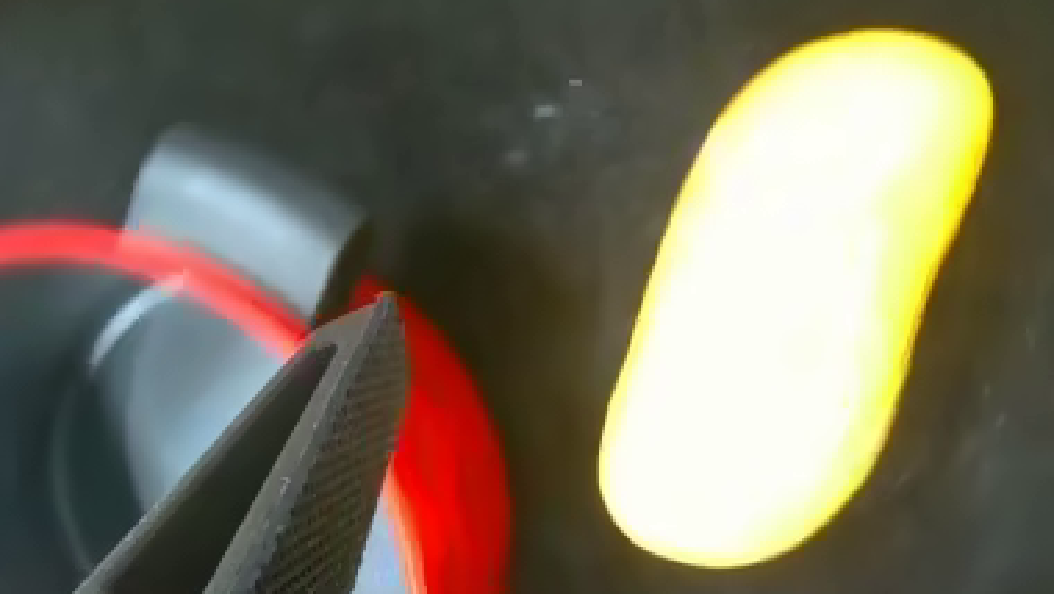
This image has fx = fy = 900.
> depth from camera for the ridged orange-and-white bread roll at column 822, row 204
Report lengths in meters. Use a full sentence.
The estimated depth of the ridged orange-and-white bread roll at column 822, row 204 from the camera is 0.171 meters.
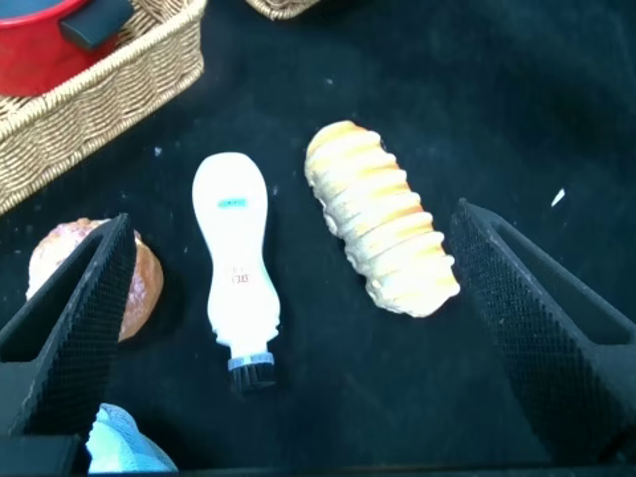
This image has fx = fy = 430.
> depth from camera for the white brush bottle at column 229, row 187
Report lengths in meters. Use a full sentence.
The estimated depth of the white brush bottle at column 229, row 187 from the camera is 0.273 meters.
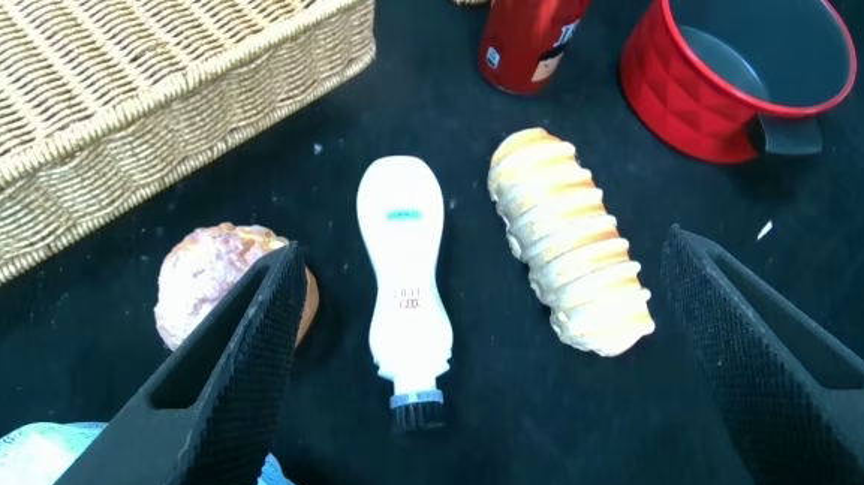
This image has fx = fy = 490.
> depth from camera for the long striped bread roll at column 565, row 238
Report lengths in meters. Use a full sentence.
The estimated depth of the long striped bread roll at column 565, row 238 from the camera is 0.273 meters.
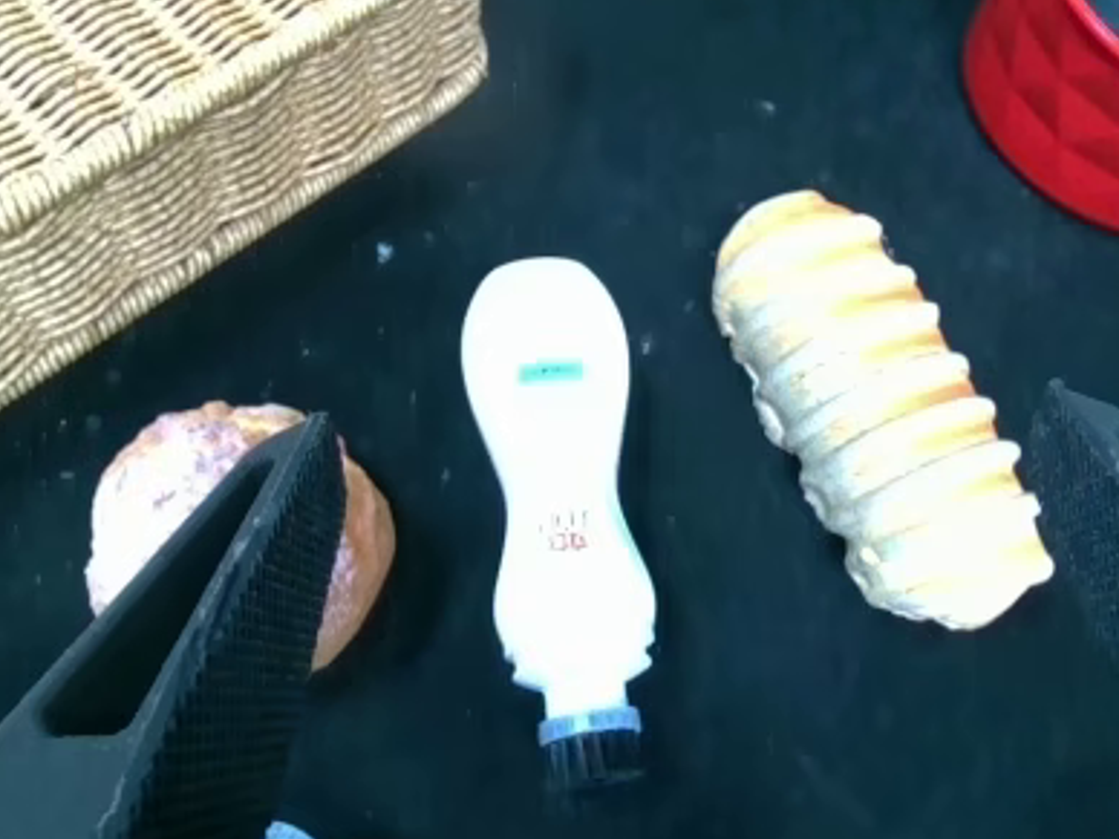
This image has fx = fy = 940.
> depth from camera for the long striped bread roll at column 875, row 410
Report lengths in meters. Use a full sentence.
The estimated depth of the long striped bread roll at column 875, row 410 from the camera is 0.269 meters.
